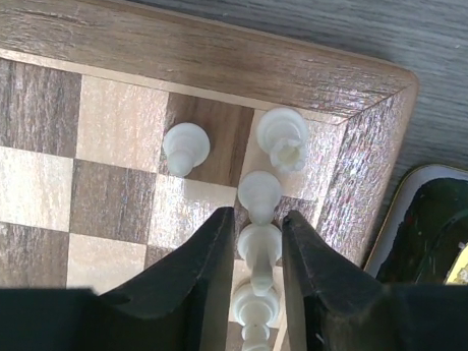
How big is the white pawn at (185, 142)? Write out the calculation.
True span ~ 1.6 cm
Opposite edges: (181, 124), (192, 169)
Apparent span = sqrt((192 - 181)**2 + (169 - 124)**2) = 46 px
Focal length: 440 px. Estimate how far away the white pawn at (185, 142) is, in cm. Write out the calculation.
Distance from the camera = focal length * true span / apparent span = 440 * 1.6 / 46 = 15.3 cm
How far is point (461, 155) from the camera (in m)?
0.189
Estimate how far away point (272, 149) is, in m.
0.146
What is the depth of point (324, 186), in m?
0.164
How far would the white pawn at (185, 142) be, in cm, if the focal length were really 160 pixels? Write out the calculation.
Distance from the camera = focal length * true span / apparent span = 160 * 1.6 / 46 = 5.6 cm
